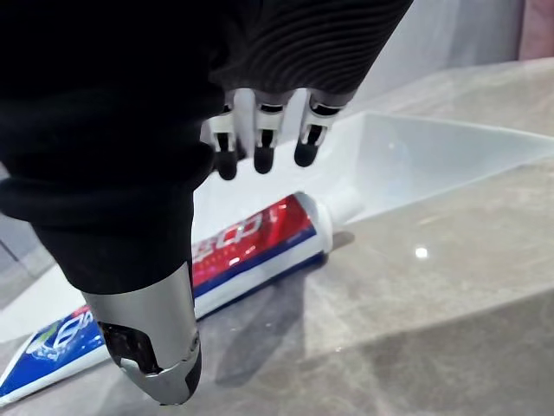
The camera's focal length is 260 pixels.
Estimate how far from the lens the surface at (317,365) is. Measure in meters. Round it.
That's 0.09 meters.
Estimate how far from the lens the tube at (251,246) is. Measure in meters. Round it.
That's 0.14 meters.
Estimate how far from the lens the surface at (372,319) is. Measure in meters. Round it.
That's 0.09 meters.
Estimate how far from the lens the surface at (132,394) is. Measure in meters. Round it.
That's 0.11 meters.
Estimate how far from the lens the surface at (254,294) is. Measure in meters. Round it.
That's 0.13 meters.
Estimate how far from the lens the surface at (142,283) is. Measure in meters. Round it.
That's 0.06 meters.
